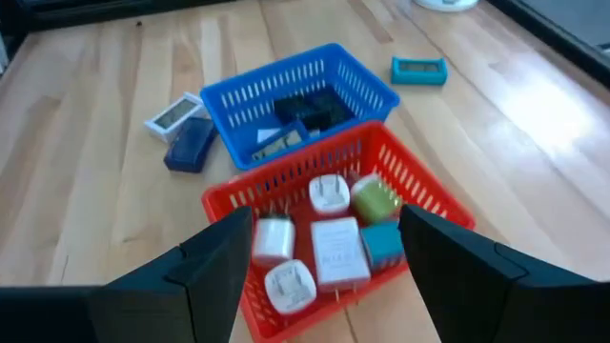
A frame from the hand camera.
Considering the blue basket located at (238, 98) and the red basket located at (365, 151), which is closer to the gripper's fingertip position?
the red basket

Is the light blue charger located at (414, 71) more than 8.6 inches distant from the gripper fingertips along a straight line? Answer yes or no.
yes

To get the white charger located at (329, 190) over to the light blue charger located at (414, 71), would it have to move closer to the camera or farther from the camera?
farther

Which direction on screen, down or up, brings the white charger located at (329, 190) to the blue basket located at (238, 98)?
up

